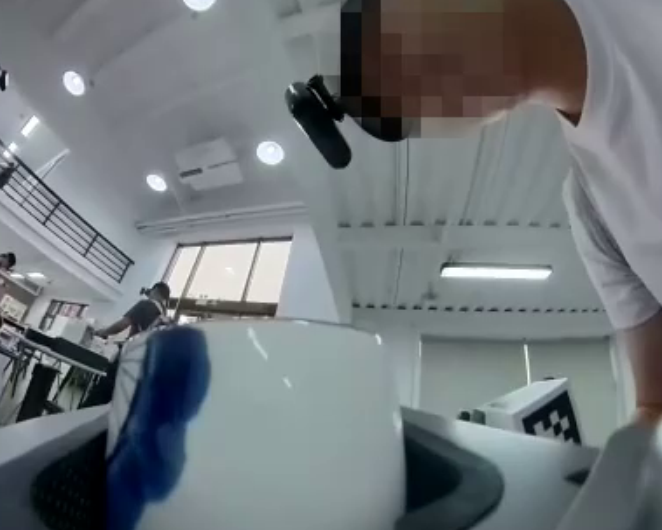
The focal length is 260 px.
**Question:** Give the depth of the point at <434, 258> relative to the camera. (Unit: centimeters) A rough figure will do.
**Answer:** Looks like 305 centimeters.

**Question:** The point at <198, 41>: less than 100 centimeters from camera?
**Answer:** no

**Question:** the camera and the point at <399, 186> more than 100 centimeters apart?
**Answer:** yes

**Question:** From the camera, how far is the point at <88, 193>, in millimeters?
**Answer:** Looks like 4546 millimeters.

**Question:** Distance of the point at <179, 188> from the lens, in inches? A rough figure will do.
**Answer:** Somewhere near 221 inches.

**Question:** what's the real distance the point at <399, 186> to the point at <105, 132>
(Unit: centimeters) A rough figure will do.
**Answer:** 625 centimeters

